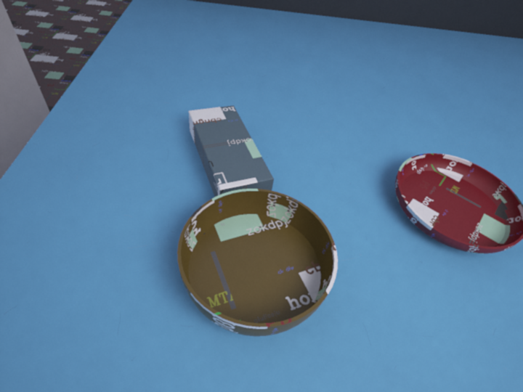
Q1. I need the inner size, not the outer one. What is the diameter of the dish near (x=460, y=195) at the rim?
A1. 11.8 cm.

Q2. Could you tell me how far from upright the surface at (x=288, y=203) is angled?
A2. 3 degrees.

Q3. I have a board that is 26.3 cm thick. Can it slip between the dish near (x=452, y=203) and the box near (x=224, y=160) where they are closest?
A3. No.

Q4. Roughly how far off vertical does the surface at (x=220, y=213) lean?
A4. 11 degrees.

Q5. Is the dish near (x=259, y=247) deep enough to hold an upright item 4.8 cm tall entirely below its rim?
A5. No.

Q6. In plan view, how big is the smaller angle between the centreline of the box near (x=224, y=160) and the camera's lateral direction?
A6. 69 degrees.

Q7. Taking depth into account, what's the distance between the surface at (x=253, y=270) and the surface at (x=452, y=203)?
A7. 21.9 cm.

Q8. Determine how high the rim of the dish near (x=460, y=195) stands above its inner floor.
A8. 1.7 cm.

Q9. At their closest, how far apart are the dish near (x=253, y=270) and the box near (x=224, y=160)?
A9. 0.9 cm.

